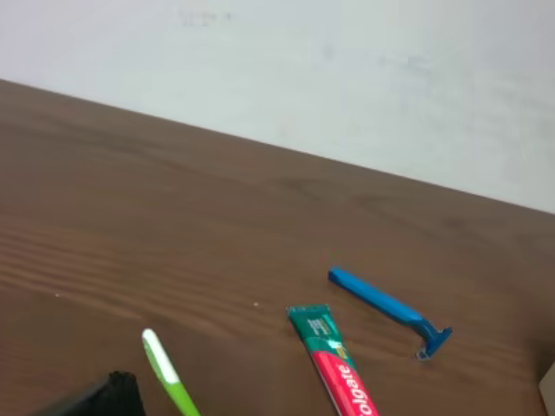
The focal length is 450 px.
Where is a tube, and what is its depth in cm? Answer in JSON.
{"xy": [311, 316], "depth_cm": 33.4}
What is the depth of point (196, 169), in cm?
50.3
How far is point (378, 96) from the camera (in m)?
0.567
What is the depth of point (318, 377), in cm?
30.4
